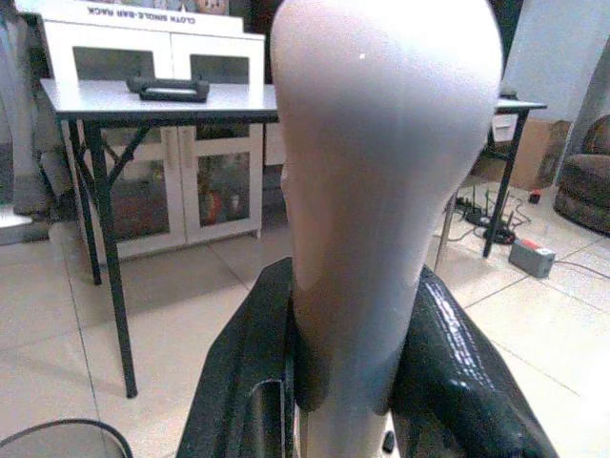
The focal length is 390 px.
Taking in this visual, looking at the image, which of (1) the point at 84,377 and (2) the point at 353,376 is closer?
(2) the point at 353,376

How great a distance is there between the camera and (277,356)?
0.191ft

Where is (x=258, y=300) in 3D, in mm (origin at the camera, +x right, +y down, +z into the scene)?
(-9, 13, 72)

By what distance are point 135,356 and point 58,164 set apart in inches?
31.03

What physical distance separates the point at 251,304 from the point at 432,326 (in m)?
0.032

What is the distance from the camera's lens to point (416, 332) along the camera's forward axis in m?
0.065

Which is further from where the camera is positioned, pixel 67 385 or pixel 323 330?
pixel 67 385

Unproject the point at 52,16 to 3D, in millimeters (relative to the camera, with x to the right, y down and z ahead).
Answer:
(-699, -580, 1060)

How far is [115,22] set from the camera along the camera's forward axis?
3.756 ft

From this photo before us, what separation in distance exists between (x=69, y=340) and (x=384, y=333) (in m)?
1.257

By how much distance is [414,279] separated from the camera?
6.1cm

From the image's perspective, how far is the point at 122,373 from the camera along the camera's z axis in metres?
0.986

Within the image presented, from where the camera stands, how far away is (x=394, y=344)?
0.214 feet

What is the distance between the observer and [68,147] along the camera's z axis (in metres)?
1.273

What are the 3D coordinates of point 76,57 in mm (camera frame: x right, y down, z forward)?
(-669, -493, 1117)

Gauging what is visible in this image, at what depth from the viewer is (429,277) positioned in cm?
7.8

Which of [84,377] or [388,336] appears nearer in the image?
[388,336]

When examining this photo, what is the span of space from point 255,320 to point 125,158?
97.9 centimetres

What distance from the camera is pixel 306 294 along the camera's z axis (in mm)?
63

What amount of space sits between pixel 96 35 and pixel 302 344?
4.456 ft
